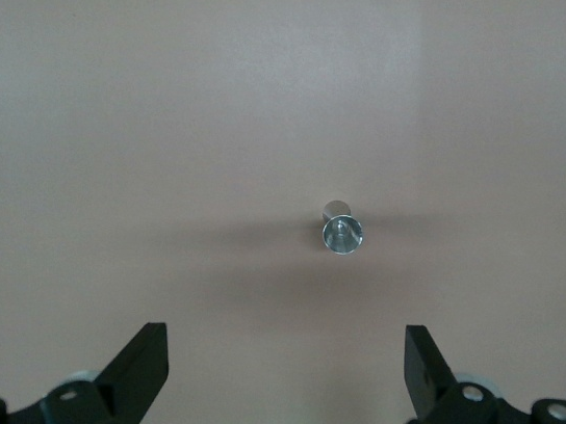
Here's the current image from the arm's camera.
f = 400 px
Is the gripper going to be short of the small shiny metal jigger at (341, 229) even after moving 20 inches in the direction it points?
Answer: no
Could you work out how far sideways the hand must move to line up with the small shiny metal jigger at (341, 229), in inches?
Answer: right 1.7 inches
